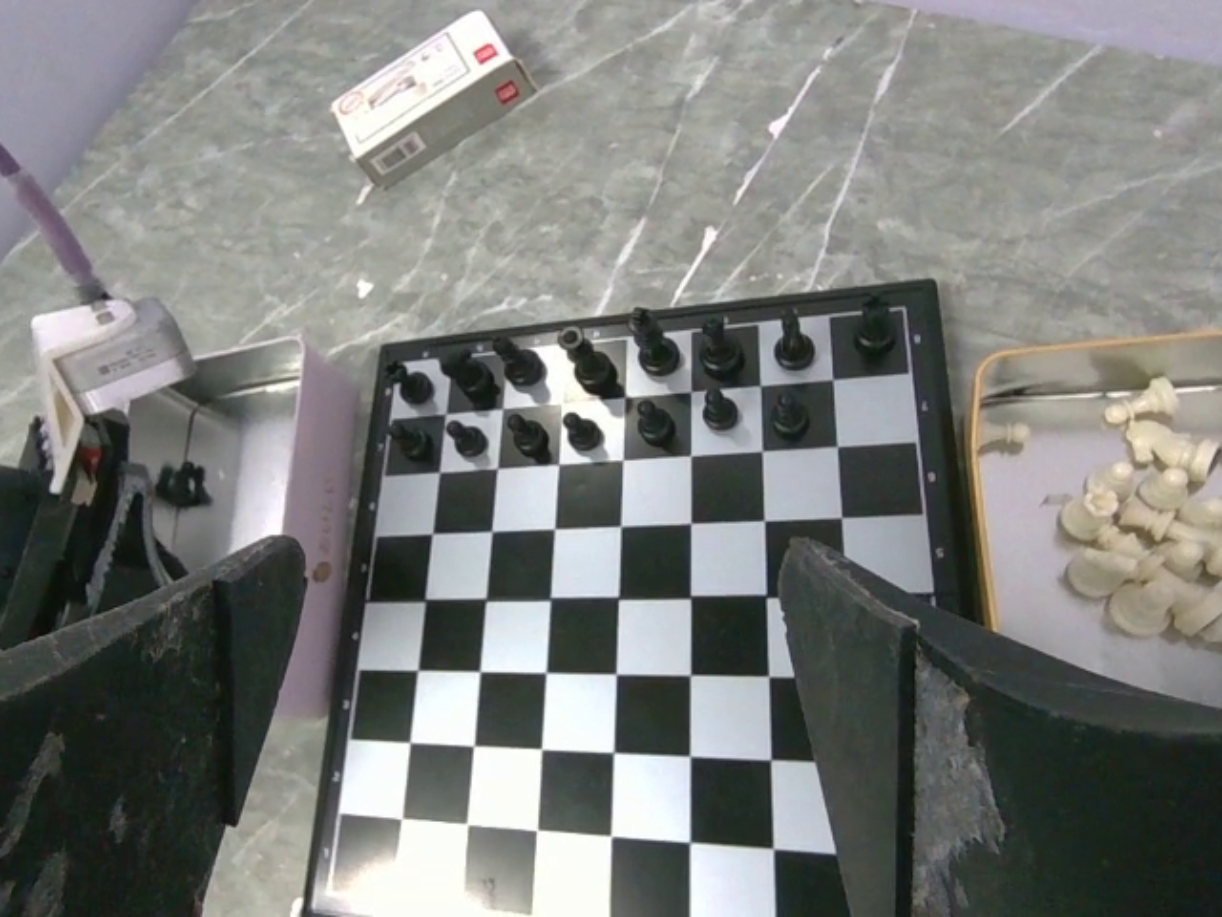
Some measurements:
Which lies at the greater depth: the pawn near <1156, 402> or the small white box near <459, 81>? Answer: the small white box
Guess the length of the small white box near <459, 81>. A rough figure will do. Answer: 11 centimeters
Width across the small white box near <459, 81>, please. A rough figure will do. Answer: 6 centimeters
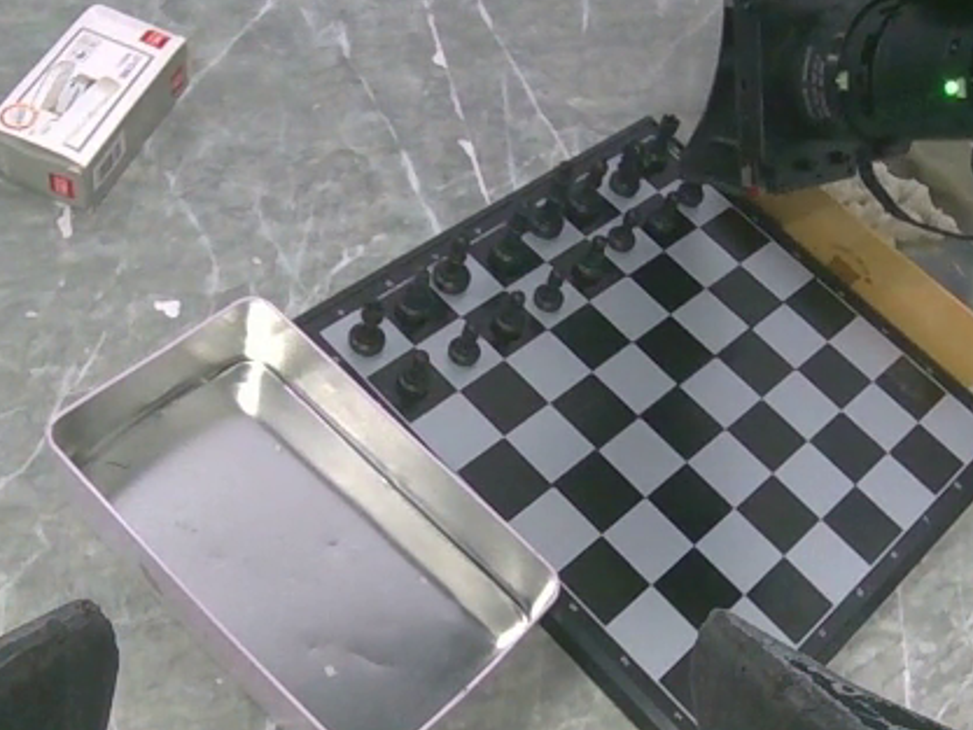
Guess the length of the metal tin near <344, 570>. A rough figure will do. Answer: 20 centimeters
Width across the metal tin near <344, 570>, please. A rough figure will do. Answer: 12 centimeters
